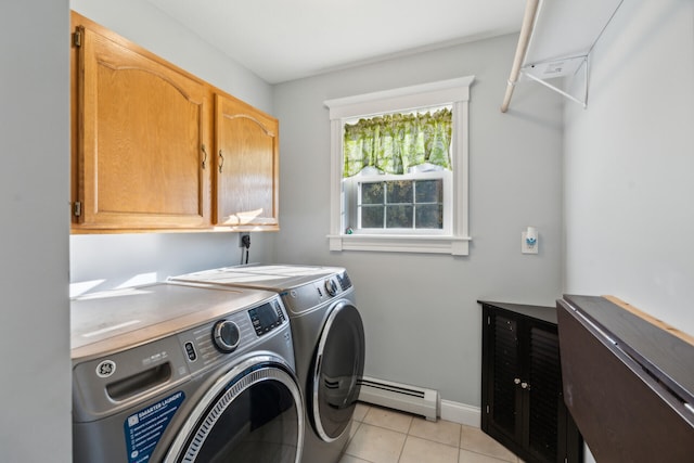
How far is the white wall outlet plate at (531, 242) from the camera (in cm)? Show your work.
Edges: (530, 231), (530, 254)
Actual span: about 13.5 cm
Span in pixels = 254 - 231 = 23 px
Focal length: about 310 px
Depth = focal length * actual span / span in pixels = 310 * 13.5 / 23 = 182.0 cm
